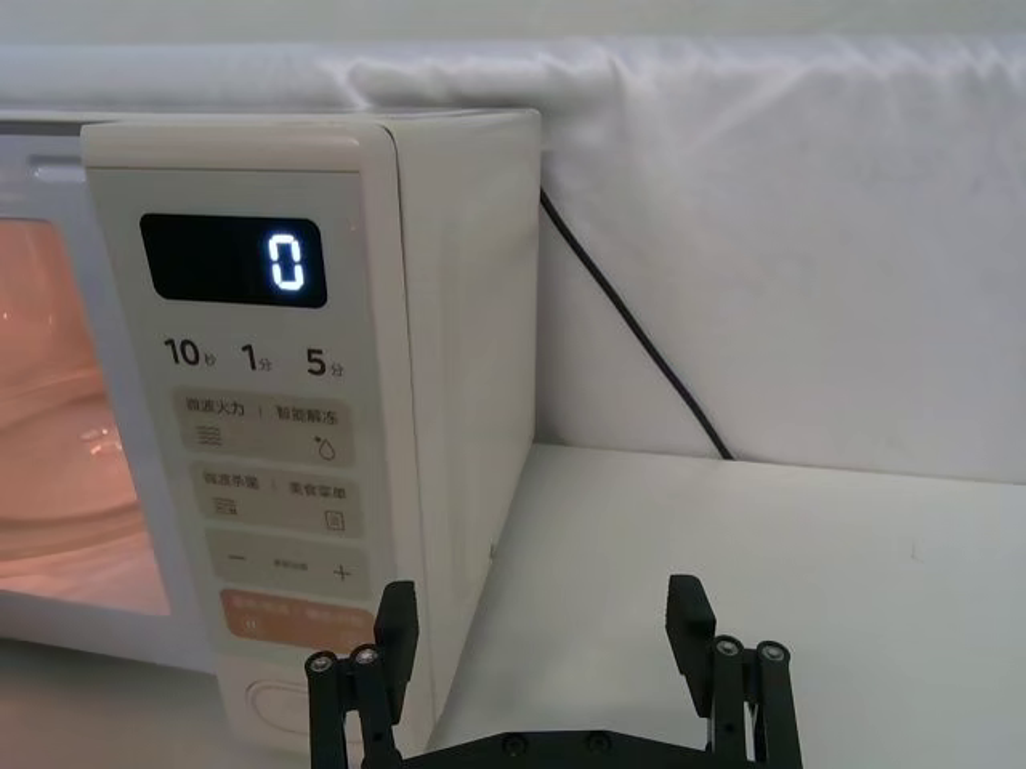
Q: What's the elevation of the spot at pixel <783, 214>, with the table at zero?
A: It's 0.195 m up.
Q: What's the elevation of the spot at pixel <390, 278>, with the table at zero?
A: It's 0.215 m up.
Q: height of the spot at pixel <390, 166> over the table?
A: Its height is 0.244 m.
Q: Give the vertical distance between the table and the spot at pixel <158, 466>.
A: It's 0.150 m up.
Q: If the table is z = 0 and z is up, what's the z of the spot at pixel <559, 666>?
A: Its height is 0.000 m.
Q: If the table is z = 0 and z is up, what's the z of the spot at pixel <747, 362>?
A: Its height is 0.087 m.
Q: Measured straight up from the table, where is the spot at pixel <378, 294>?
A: Its height is 0.212 m.
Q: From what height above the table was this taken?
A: It's 0.258 m up.
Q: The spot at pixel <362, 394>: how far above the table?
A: Its height is 0.183 m.
